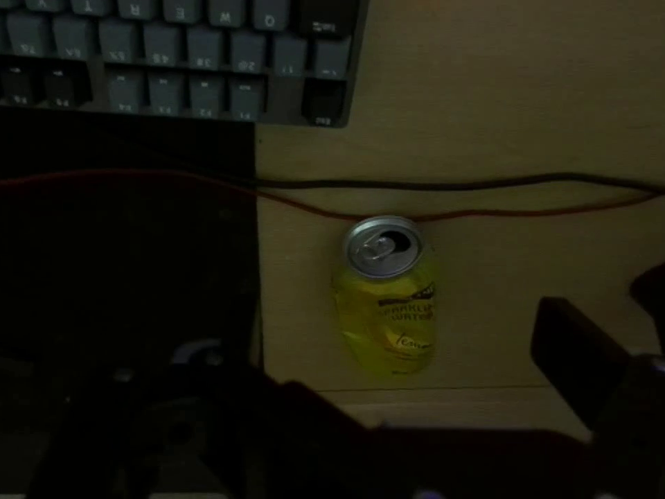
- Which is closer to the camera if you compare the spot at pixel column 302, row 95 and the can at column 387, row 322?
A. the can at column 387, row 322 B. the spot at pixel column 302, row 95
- B
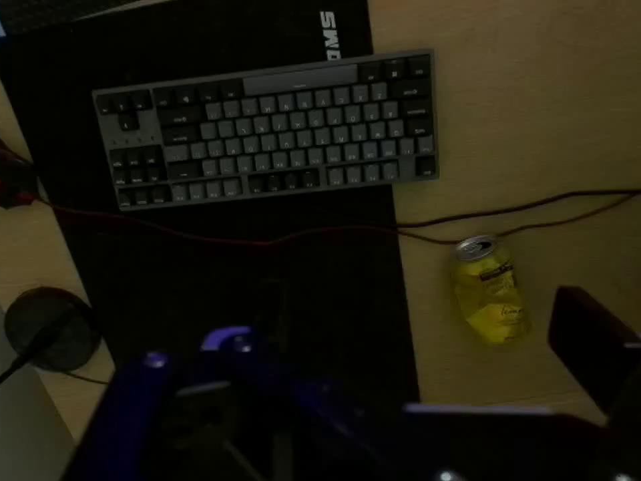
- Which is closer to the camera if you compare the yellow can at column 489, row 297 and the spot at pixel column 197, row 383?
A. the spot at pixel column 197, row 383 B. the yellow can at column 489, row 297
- A
